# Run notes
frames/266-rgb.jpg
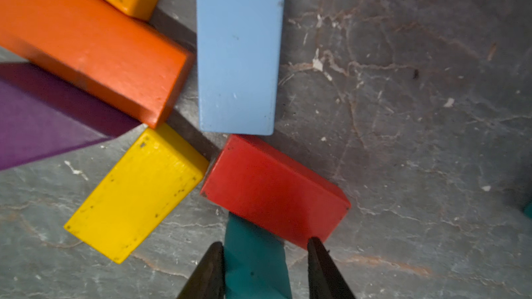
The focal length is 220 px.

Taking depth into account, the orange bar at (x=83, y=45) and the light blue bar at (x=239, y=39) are 0.052 m apart.
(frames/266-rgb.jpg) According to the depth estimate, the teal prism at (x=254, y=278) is 0.083 m from the camera.
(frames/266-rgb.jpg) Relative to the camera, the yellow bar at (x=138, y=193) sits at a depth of 0.091 m.
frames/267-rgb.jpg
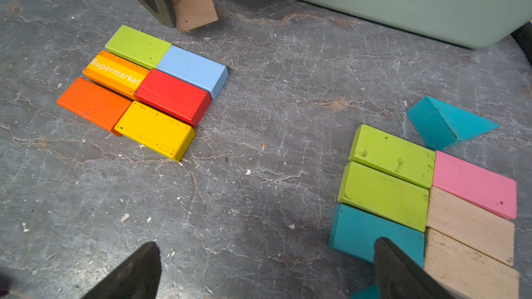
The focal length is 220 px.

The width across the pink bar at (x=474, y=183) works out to 0.029 m.
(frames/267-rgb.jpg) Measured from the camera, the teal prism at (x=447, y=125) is 0.172 m away.
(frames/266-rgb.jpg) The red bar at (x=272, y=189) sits 0.093 m from the camera.
